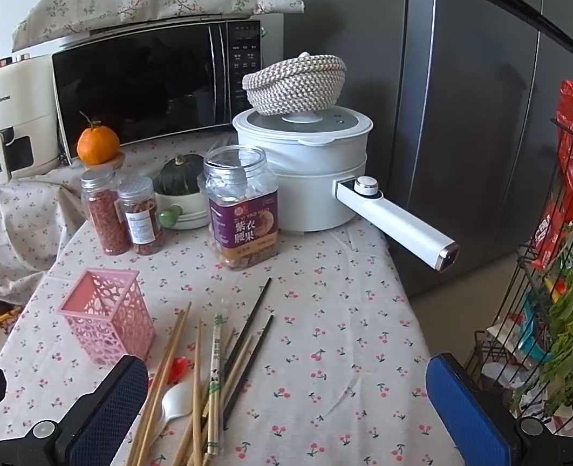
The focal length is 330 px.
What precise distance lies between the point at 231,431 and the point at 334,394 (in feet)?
0.37

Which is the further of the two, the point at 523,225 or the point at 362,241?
the point at 523,225

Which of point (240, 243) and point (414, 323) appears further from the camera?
point (240, 243)

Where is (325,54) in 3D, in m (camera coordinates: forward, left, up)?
(0.737, -0.095, 0.445)

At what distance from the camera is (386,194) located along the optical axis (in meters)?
0.67

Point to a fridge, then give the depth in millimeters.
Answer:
(476, 71), 515 millimeters

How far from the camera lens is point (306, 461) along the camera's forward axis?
0.25 meters

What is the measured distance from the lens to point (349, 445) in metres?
0.27

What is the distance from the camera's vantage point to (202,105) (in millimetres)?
665

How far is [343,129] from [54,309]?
52.7 centimetres

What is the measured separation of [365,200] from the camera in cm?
45.4

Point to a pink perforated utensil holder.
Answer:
[108,315]

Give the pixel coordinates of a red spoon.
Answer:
(179, 364)

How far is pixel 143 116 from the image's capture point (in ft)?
2.05

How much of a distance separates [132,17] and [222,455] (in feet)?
2.31

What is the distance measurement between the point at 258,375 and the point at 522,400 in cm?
32.3

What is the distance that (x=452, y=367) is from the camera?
8.7 centimetres

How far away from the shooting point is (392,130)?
60.7 centimetres

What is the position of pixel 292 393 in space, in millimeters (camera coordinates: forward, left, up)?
(319, -6, -167)

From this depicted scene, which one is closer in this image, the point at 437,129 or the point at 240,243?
the point at 240,243

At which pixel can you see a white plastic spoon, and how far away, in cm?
(179, 402), 29.4 cm
